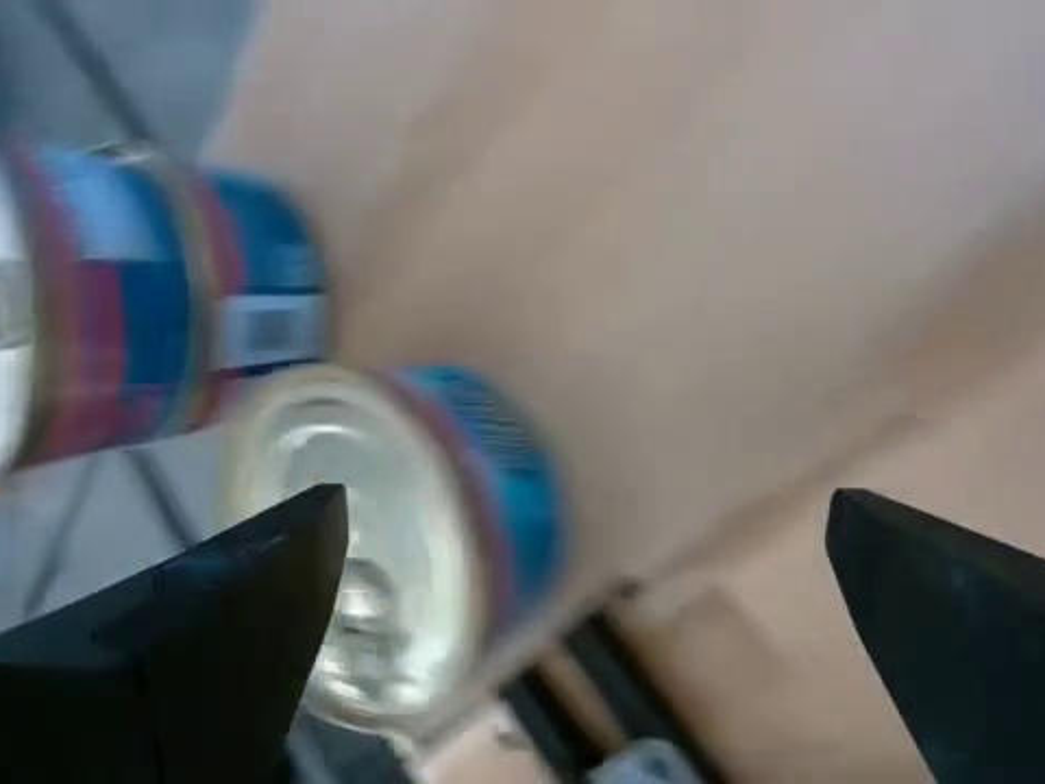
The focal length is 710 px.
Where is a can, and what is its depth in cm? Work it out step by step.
Location: (408, 434)
Edges: (335, 367), (467, 675)
Span in pixels = √((467 - 335)² + (675 - 367)²) = 335 px
Real span ≈ 6.8 cm
Distance from the camera = focal length × real span / span in pixels = 710 × 6.8 / 335 = 14.4 cm
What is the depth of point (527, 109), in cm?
16.3
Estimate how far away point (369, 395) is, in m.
0.142
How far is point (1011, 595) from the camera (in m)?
0.071
